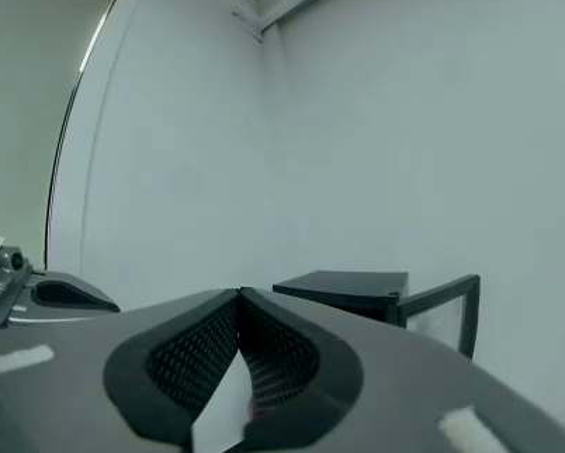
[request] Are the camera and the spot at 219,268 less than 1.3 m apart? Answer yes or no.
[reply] yes
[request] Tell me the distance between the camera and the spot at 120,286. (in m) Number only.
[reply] 0.555
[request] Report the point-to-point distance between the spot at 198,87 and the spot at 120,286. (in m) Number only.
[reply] 0.906
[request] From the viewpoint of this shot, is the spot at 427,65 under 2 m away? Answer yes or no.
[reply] yes
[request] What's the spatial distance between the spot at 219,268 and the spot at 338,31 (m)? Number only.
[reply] 1.506
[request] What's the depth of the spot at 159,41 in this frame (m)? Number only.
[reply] 0.638
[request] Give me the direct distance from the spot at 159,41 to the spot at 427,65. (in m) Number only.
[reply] 1.270
